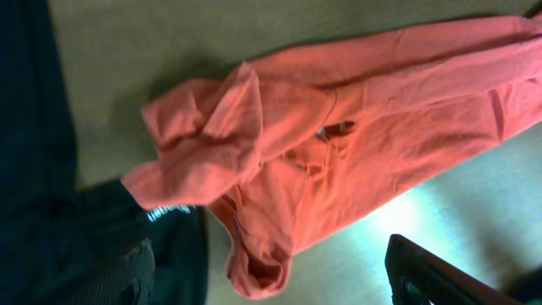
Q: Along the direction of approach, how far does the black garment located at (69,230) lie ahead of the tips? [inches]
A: 5.2 in.
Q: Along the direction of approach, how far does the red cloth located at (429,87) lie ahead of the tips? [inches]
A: 10.0 in.
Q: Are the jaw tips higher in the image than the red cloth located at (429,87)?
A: No.
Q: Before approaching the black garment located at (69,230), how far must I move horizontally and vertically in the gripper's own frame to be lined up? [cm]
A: 19.6 cm to the left, 11.1 cm down.
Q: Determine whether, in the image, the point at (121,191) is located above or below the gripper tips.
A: Above.
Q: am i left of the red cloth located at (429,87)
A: Yes.
